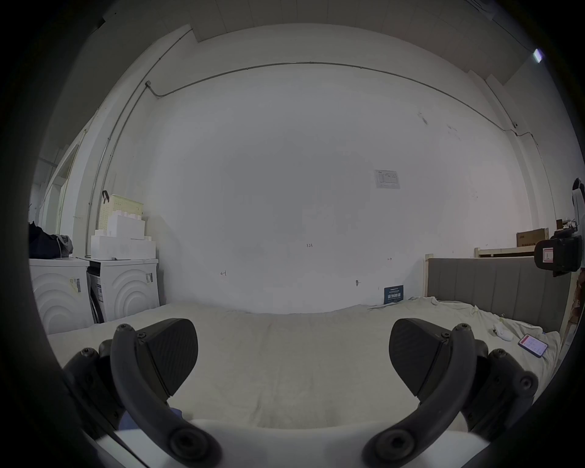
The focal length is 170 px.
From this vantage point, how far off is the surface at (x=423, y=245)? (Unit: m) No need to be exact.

I'd estimate 1.17 m.

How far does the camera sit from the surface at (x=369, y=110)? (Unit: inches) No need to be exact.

Its depth is about 52 in.

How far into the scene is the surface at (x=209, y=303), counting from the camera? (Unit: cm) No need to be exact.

Roughly 119 cm from the viewpoint.

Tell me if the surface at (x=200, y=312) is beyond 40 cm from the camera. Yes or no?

Yes.

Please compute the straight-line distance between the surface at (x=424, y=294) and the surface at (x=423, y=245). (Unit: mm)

Estimated: 406 mm.

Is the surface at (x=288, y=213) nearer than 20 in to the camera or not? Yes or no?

No.

